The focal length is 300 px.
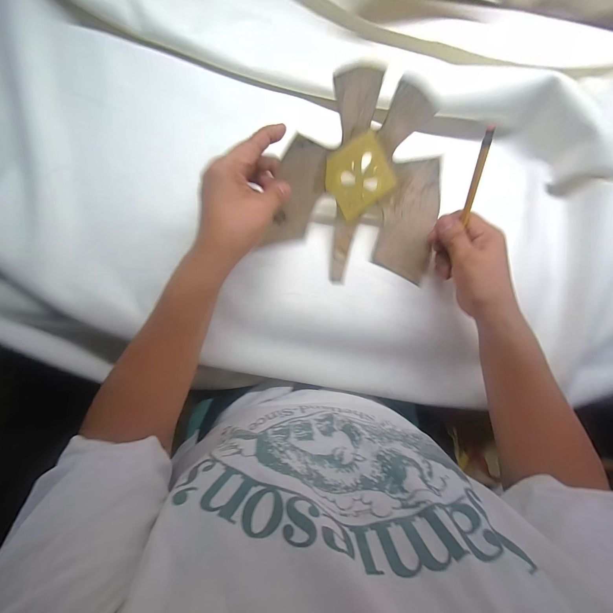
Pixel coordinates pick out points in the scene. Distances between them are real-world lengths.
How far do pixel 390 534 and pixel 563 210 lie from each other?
1.412 feet

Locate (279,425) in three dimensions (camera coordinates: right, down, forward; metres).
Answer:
(-0.029, 0.129, 0.322)

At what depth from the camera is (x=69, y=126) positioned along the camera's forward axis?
0.352m

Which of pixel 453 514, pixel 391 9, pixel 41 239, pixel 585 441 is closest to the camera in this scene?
pixel 453 514

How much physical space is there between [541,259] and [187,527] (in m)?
0.481

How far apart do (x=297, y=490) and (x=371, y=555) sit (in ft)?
0.201

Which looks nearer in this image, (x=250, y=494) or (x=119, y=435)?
(x=250, y=494)

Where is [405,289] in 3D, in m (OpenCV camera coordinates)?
(0.127, -0.022, 0.383)

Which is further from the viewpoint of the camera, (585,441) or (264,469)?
(585,441)

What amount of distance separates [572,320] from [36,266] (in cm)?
63.4

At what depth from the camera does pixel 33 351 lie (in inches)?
14.52

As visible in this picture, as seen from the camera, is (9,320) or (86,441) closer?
(86,441)

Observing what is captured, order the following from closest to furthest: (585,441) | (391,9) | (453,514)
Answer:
(453,514), (585,441), (391,9)

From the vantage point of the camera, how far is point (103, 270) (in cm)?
34.6

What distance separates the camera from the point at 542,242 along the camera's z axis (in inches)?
15.36

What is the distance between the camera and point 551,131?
36.3 cm

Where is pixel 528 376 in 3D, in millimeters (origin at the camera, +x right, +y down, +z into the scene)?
(220, 69, 296)

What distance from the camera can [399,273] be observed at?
0.382m

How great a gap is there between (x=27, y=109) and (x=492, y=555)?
607 millimetres

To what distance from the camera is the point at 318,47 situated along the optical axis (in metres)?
0.406

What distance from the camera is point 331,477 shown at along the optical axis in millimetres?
250

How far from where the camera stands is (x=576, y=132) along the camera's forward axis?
347 mm

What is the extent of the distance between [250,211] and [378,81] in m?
0.172
